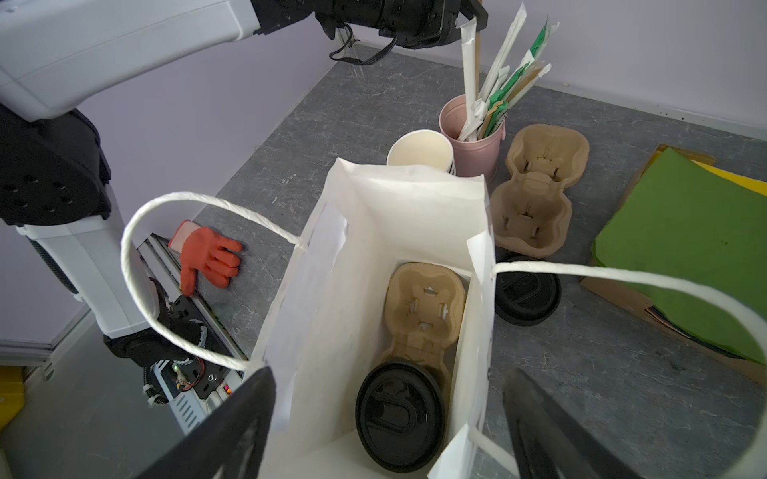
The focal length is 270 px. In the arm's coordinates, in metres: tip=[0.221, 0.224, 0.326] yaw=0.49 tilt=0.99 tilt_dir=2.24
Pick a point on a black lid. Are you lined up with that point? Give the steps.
Black lid: at (400, 404)
Spot straight below the gripper: (438, 384)
Offset right in the picture ≈ -0.036 m
Offset up in the picture ≈ -0.016 m
Picture right, in the arm's axes = (cos(yaw), sin(yaw)) = (cos(0.49), sin(0.49)) = (0.882, 0.471)
Picture up, in the arm's axes = (-sin(yaw), cos(yaw)) = (-0.471, 0.882)
Move = offset right * picture right + offset up * picture up = -0.036 * (0.882, 0.471) + (-0.016) * (-0.471, 0.882) = (-0.024, -0.031) m
Target = tip + move = (0.221, 0.224) + (-0.024, -0.031) = (0.197, 0.193) m
Length of the move = sqrt((-0.024)^2 + (-0.031)^2) = 0.039 m
Lined up (within 0.02 m)? 0.039 >= 0.02, so no
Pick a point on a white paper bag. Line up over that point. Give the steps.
White paper bag: at (390, 216)
Spot straight below the gripper: (438, 384)
Offset right in the picture ≈ -0.026 m
Offset up in the picture ≈ 0.138 m
Picture right, in the arm's axes = (cos(yaw), sin(yaw)) = (cos(0.49), sin(0.49)) = (0.882, 0.471)
Picture up, in the arm's axes = (-sin(yaw), cos(yaw)) = (-0.471, 0.882)
Move = offset right * picture right + offset up * picture up = -0.026 * (0.882, 0.471) + 0.138 * (-0.471, 0.882) = (-0.088, 0.109) m
Target = tip + move = (0.221, 0.224) + (-0.088, 0.109) = (0.133, 0.333) m
Length of the move = sqrt((-0.088)^2 + 0.109^2) = 0.140 m
Lined up to begin with (within 0.02 m)? 0.140 >= 0.02, so no
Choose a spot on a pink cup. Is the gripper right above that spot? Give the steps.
Pink cup: at (475, 155)
Spot straight below the gripper: (438, 384)
Offset right in the picture ≈ 0.080 m
Offset up in the picture ≈ 0.282 m
Picture right, in the arm's axes = (cos(yaw), sin(yaw)) = (cos(0.49), sin(0.49)) = (0.882, 0.471)
Picture up, in the arm's axes = (-sin(yaw), cos(yaw)) = (-0.471, 0.882)
Move = offset right * picture right + offset up * picture up = 0.080 * (0.882, 0.471) + 0.282 * (-0.471, 0.882) = (-0.062, 0.286) m
Target = tip + move = (0.221, 0.224) + (-0.062, 0.286) = (0.159, 0.510) m
Length of the move = sqrt((-0.062)^2 + 0.286^2) = 0.293 m
Lined up (within 0.02 m)? 0.293 >= 0.02, so no
